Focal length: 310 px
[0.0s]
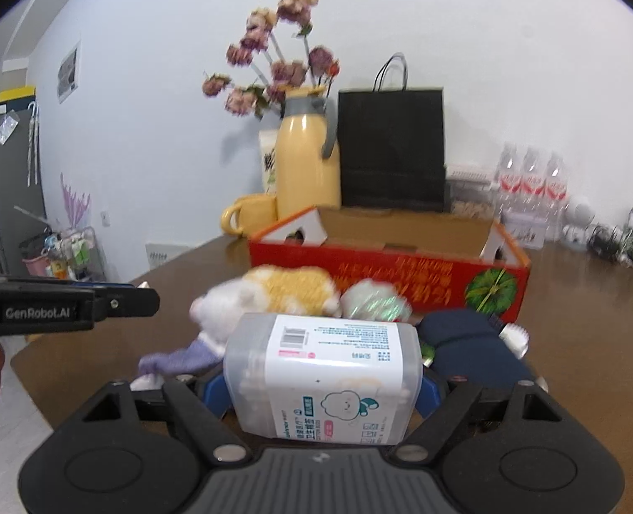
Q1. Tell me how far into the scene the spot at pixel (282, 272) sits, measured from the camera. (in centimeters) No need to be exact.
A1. 30 centimetres

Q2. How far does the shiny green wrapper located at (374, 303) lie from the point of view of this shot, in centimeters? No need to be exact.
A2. 26 centimetres

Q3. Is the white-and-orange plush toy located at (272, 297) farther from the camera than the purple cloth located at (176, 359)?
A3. yes

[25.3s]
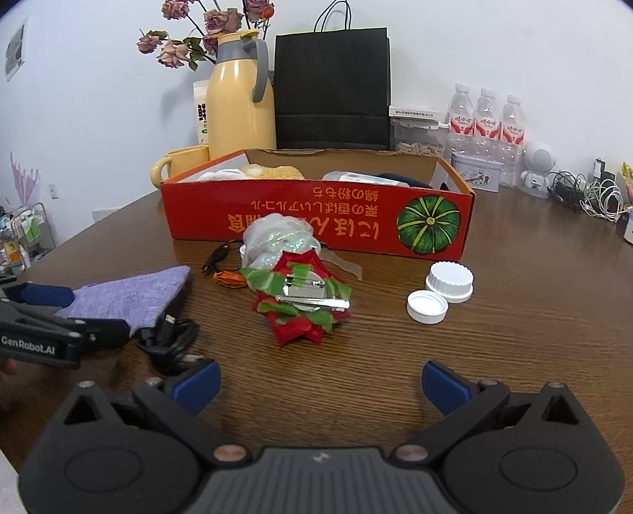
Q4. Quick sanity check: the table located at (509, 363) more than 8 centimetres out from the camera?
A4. yes

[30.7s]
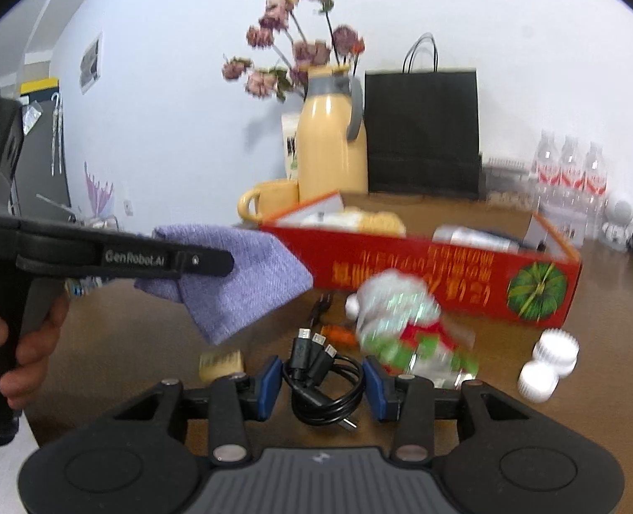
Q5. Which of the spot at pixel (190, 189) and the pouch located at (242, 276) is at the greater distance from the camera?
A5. the spot at pixel (190, 189)

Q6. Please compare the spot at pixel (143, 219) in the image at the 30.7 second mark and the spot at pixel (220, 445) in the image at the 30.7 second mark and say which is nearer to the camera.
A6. the spot at pixel (220, 445) in the image at the 30.7 second mark

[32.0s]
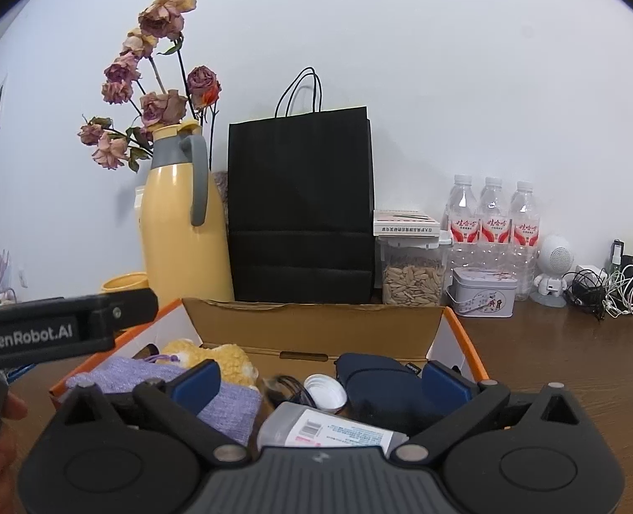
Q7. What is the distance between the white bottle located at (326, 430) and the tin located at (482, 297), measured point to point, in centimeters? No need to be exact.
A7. 38 centimetres

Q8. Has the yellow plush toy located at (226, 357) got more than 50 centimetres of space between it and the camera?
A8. no

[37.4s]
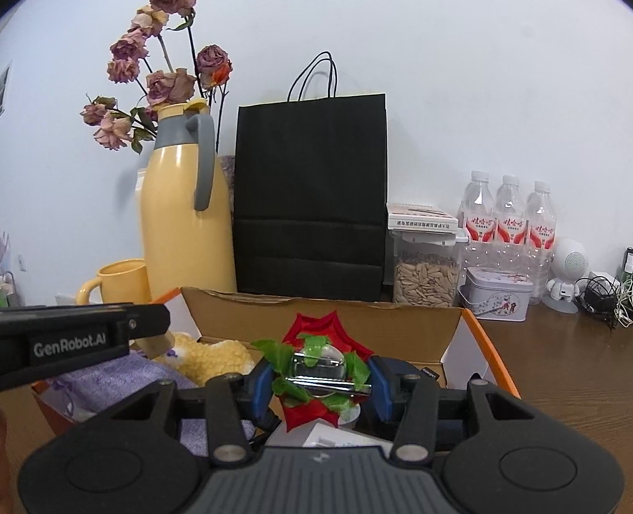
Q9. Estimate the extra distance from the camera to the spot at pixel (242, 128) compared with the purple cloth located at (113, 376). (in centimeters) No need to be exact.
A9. 32 centimetres

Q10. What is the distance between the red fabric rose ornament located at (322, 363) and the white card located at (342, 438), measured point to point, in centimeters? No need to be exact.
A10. 4 centimetres

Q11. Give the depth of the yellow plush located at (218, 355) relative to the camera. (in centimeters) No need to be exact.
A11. 24 centimetres

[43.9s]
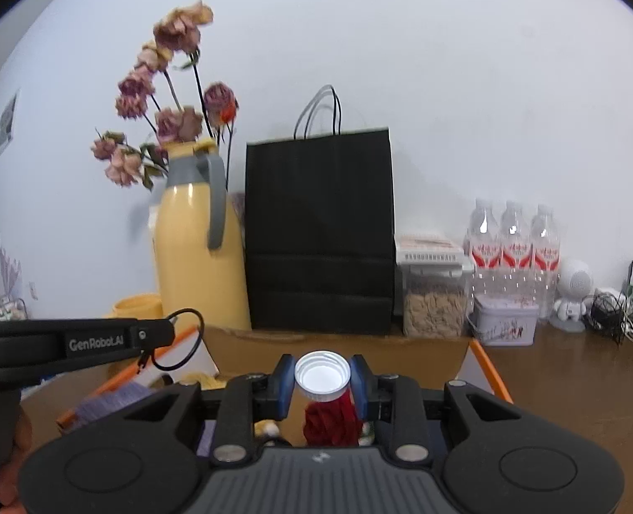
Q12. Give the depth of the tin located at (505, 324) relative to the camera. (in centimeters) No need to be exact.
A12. 40 centimetres

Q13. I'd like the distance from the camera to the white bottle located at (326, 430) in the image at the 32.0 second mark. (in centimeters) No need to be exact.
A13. 15 centimetres

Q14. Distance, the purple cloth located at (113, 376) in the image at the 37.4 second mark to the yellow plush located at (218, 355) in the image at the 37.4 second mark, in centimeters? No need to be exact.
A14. 9 centimetres

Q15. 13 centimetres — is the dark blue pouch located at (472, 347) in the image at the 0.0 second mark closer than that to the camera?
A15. no

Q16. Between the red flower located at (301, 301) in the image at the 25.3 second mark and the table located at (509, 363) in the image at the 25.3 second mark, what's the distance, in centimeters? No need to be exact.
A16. 14 centimetres

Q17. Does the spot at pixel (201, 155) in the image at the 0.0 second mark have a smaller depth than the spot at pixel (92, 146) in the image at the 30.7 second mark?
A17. yes

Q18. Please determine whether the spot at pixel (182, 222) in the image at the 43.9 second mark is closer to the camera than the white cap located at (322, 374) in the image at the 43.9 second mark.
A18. no

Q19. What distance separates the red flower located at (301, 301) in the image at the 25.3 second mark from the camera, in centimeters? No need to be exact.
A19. 18 centimetres

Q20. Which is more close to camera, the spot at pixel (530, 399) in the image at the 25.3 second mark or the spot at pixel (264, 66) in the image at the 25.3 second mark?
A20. the spot at pixel (530, 399) in the image at the 25.3 second mark

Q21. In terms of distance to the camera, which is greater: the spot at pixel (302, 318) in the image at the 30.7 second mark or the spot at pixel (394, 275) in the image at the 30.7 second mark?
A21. the spot at pixel (302, 318) in the image at the 30.7 second mark

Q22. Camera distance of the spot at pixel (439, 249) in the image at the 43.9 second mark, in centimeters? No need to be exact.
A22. 41 centimetres

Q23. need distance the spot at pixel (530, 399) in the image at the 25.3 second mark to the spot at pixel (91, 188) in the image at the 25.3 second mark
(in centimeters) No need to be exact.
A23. 149 centimetres

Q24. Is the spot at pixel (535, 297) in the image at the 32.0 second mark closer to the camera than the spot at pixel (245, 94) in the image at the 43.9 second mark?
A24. yes

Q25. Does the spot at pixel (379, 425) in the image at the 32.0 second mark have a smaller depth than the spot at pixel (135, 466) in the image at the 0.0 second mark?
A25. no

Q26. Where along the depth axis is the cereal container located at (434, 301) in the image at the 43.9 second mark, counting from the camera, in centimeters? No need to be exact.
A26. 44 centimetres

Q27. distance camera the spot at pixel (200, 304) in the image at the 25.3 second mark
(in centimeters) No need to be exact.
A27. 23 centimetres

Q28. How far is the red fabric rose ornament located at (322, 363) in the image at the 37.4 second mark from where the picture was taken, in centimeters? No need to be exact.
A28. 13 centimetres

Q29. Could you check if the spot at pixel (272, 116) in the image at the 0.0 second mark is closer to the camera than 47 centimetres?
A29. no

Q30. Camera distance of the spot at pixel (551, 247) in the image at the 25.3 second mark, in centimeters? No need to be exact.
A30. 33 centimetres

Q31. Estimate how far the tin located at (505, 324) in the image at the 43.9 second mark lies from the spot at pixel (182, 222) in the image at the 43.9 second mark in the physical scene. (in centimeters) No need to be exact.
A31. 49 centimetres

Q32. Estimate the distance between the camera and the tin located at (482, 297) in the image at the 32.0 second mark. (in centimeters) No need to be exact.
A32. 43 centimetres

